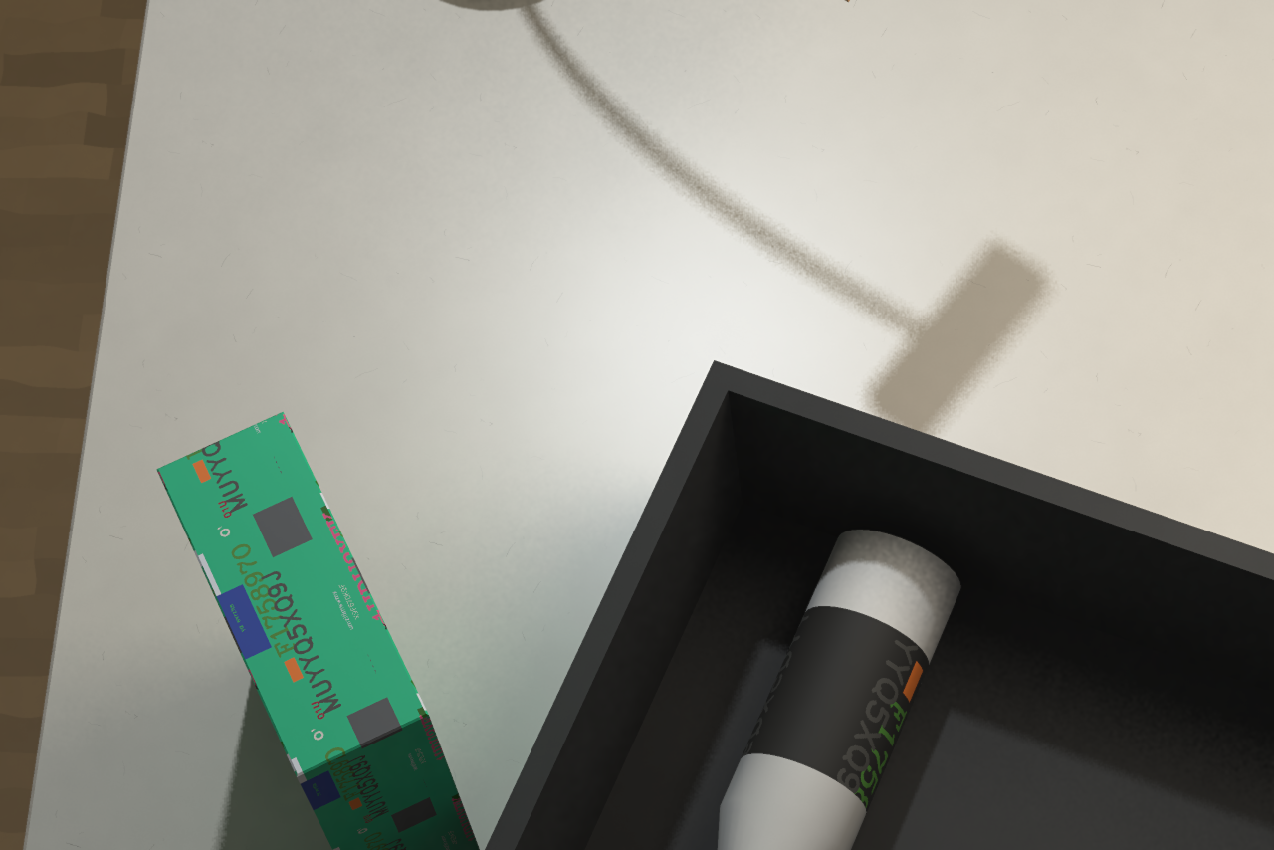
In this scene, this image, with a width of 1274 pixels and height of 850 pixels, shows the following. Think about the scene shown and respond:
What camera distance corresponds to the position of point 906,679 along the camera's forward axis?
4.820ft

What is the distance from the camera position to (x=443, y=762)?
1.347m

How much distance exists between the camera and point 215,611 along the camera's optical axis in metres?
1.565

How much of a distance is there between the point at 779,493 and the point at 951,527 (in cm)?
8.9

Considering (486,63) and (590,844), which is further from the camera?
(486,63)

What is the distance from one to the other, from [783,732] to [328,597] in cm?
23.2

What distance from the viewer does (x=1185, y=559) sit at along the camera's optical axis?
141.7 cm

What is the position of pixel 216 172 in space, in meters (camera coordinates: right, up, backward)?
(-0.211, 0.126, -1.672)

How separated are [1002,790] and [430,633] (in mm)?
274

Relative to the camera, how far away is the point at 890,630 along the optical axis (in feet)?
4.814

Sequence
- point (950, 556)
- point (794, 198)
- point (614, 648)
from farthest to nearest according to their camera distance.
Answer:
point (794, 198)
point (950, 556)
point (614, 648)

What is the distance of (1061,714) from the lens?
1.504 metres

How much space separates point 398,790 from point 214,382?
0.335m

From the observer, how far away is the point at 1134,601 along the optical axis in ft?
4.844

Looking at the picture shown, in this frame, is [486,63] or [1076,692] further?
[486,63]

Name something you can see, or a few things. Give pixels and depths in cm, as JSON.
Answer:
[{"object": "box", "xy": [316, 644], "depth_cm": 131.8}]

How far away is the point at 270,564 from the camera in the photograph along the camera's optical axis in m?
1.336

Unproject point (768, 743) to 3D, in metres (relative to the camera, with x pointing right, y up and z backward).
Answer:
(0.057, -0.138, -1.451)
